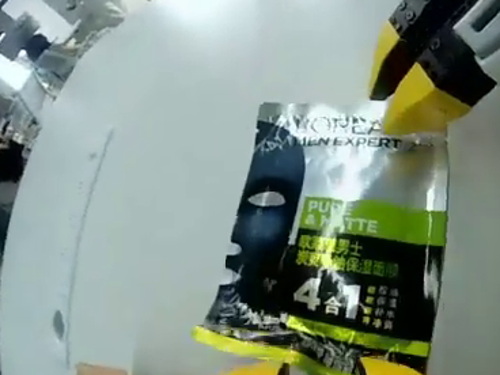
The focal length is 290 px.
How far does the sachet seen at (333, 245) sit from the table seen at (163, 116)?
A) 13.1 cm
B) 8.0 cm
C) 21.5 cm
C
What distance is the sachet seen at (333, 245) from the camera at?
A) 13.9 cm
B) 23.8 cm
A
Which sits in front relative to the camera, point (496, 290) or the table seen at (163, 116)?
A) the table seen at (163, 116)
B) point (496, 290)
B
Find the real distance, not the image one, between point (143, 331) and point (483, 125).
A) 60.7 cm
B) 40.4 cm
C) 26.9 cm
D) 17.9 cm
C
